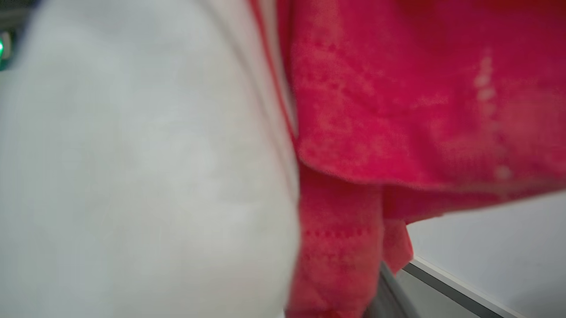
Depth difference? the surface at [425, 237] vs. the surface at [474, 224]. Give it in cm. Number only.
9.6
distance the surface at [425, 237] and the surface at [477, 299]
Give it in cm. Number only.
18.5
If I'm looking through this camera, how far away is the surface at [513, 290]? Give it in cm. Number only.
45.0
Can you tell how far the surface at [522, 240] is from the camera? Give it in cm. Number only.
40.7
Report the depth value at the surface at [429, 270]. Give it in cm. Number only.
57.1
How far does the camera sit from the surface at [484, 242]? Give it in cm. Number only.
46.1
